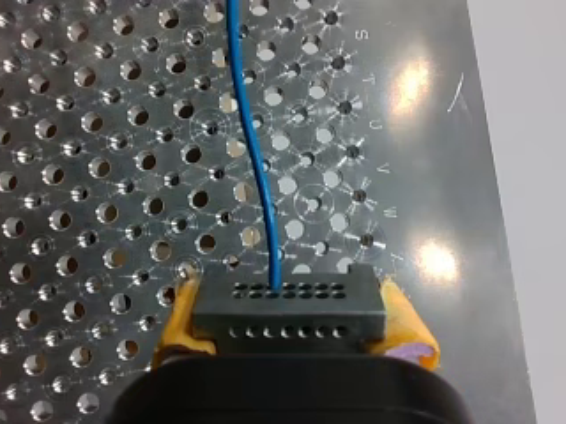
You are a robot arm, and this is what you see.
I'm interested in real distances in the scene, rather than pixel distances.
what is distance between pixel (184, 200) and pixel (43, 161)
Roughly 6.3 centimetres in a straight line.

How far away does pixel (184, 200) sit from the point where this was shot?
The depth is 23.3 centimetres.

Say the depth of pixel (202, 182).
Somewhere near 23.4 centimetres.

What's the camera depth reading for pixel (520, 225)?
Estimated at 23.9 centimetres.

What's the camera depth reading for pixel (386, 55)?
It's roughly 24.0 centimetres from the lens.

